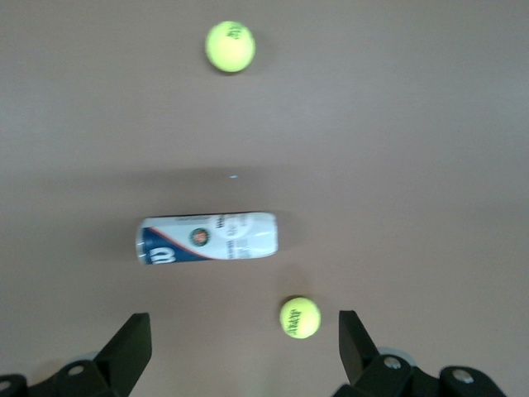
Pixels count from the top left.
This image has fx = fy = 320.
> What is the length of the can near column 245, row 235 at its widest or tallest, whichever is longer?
I'd say 21.5 centimetres.
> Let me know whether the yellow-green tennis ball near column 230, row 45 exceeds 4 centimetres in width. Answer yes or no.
Yes.
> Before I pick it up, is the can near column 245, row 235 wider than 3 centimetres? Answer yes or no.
Yes.
